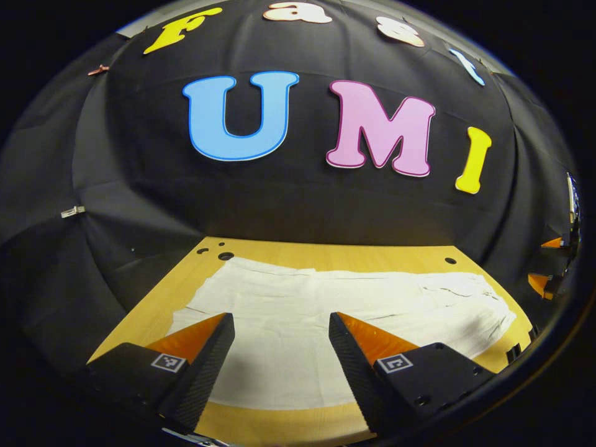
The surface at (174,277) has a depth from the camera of 18.9 in.
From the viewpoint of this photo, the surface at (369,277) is 21.1 in away.
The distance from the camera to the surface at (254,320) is 14.3 in.
